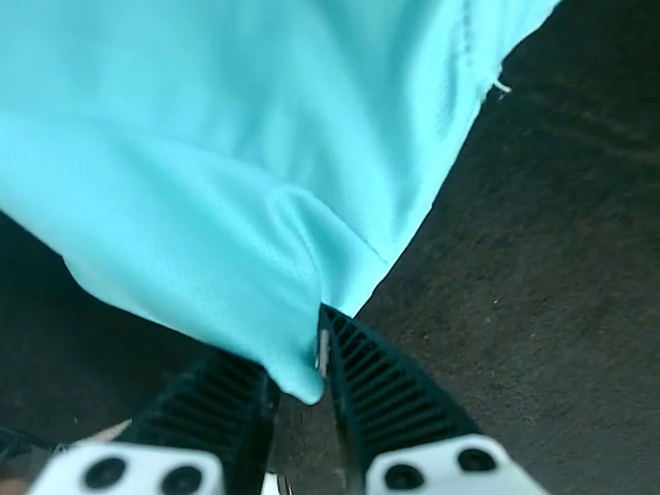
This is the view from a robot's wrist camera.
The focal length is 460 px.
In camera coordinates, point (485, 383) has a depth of 21.5 cm.
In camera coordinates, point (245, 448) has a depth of 8.5 cm.
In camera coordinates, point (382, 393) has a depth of 9.5 cm.
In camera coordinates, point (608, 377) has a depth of 21.1 cm.
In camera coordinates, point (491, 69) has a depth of 14.6 cm.
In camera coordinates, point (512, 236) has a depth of 17.9 cm.
